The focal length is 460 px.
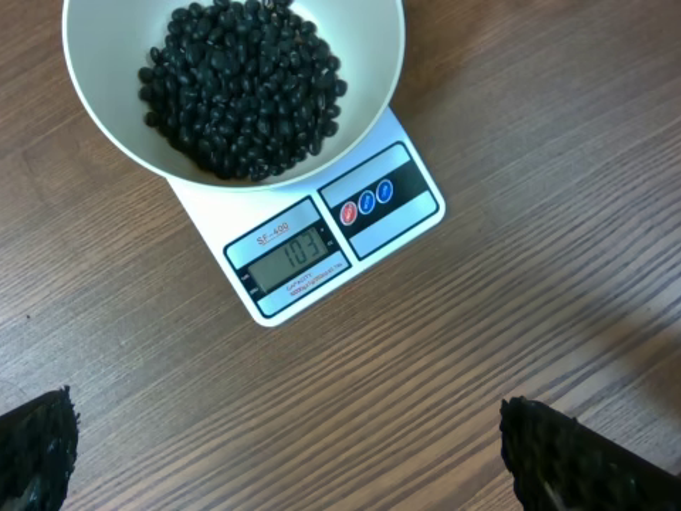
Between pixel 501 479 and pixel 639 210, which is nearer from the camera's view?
pixel 501 479

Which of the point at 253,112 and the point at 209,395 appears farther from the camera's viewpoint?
the point at 209,395

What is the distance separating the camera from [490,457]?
0.334 metres

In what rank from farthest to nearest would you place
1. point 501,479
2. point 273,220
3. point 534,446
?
1. point 501,479
2. point 273,220
3. point 534,446

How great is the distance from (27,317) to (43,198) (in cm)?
8.1

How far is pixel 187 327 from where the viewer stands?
30.7 centimetres

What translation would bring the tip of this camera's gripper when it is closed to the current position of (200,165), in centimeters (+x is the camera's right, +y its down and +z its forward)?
(-7.5, -8.8, 17.5)

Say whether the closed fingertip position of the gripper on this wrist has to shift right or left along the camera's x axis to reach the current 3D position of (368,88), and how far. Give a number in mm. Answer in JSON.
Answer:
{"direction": "right", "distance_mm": 25}

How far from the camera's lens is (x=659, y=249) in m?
0.366

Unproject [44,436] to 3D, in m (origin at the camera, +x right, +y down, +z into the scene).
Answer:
(-0.054, 0.033, 0.080)

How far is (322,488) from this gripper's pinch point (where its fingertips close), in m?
0.253

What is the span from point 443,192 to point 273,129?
0.138 metres

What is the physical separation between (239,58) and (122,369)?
214 millimetres

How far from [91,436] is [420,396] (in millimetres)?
226

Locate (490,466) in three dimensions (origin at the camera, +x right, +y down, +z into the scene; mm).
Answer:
(105, 149, 334)

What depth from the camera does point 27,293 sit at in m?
0.291

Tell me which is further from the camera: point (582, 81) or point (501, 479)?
point (582, 81)

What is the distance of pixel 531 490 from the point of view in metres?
0.093

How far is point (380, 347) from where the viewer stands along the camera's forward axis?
0.327 metres

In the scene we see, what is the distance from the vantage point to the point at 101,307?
0.298m

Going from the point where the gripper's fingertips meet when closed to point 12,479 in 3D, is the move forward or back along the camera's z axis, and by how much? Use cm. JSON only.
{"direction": "back", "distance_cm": 2.3}

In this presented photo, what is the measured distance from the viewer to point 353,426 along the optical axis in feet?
1.050

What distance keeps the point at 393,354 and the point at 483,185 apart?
5.49 inches

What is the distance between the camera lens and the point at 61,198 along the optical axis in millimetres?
299

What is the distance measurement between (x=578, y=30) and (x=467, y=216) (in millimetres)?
173

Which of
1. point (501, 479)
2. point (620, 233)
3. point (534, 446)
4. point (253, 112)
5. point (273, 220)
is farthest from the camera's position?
point (620, 233)

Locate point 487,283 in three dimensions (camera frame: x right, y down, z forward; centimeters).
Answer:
(10.5, 2.0, 34.3)
